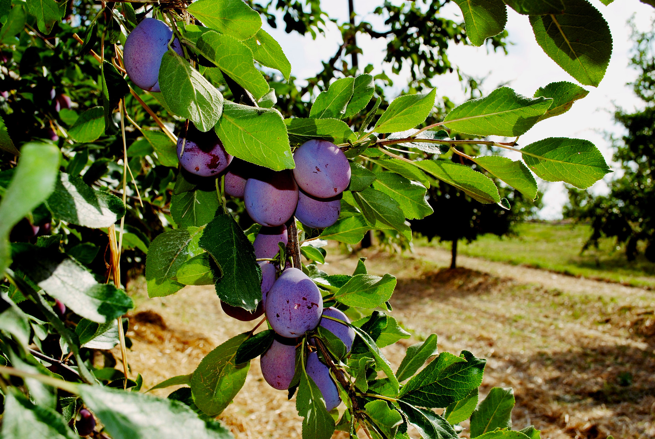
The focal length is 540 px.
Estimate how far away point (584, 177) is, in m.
0.39
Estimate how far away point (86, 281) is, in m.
0.27
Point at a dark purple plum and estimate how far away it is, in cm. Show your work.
Position in the image: (148, 52)
Edge pixels: (139, 86), (156, 19)
Span in the image = √((156 - 139)² + (86 - 19)²) = 69 px
Actual span ≈ 4.7 cm
Depth = focal length · actual span / span in the image = 540 · 4.7 / 69 = 36.8 cm
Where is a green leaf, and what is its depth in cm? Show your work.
Position in the image: (71, 283)
Edge pixels: (12, 247), (122, 314)
Span in the image = √((122 - 12)² + (314 - 247)²) = 129 px
Actual span ≈ 6.3 cm
Depth = focal length · actual span / span in the image = 540 · 6.3 / 129 = 26.4 cm
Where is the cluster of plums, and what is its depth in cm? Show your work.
Position in the image: (270, 213)
Edge pixels: (160, 21), (338, 404)
Span in the image = √((338 - 160)² + (404 - 21)²) = 422 px
Actual span ≈ 31.7 cm
Depth = focal length · actual span / span in the image = 540 · 31.7 / 422 = 40.6 cm
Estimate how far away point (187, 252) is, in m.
0.40
